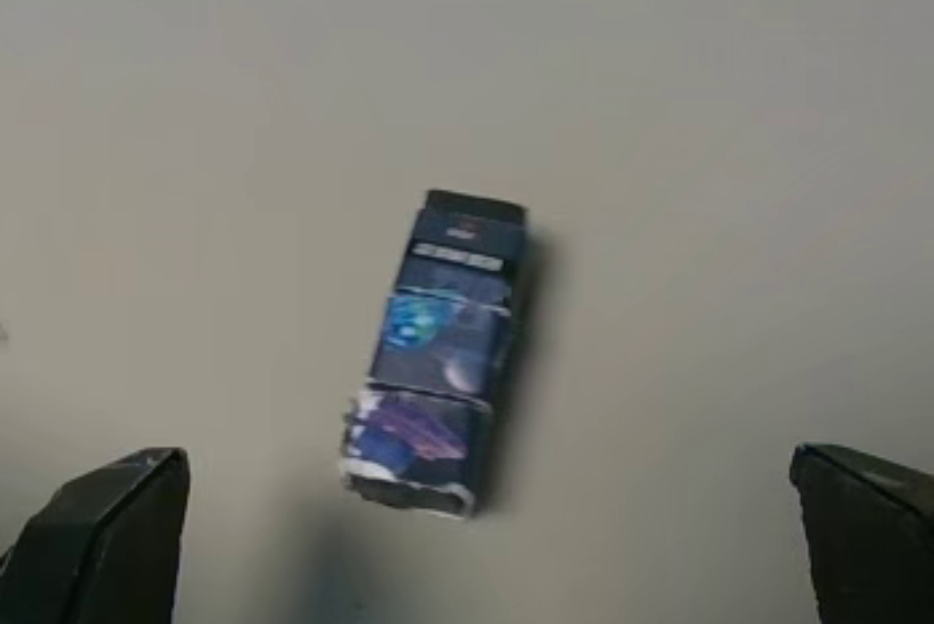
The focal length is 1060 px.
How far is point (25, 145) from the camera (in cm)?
17.9
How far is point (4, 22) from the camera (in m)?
0.190
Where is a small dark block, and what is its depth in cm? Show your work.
Location: (440, 346)
Endpoints: (408, 507), (474, 196)
Size in the image = √((474 - 408)² + (507 - 196)²) = 318 px
Real size ≈ 4.5 cm
Distance from the camera = focal length · real size / size in the image = 1060 · 4.5 / 318 = 15.0 cm
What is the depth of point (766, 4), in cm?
17.4
